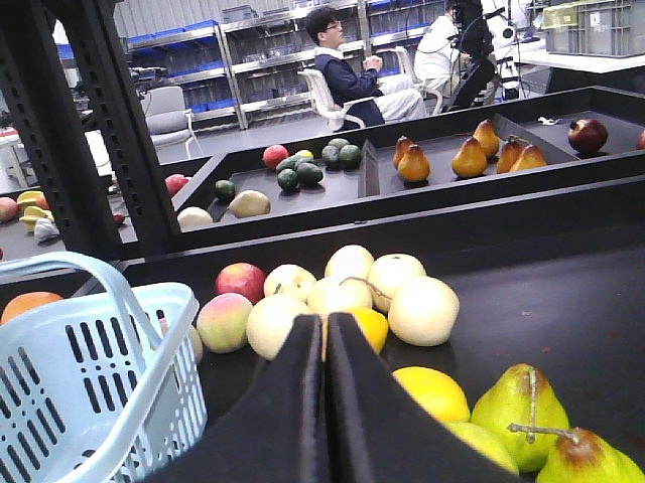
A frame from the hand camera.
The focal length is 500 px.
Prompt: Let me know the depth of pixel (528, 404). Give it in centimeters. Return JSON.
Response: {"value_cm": 38.8}

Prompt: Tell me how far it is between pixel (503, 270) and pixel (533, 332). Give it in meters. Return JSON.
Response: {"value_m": 0.162}

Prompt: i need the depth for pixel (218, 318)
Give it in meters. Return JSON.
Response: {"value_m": 0.641}

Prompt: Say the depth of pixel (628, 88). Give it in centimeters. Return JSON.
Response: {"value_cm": 186.8}

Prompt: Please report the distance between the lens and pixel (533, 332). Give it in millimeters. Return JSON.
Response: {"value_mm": 578}

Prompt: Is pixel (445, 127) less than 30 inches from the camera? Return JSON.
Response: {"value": false}

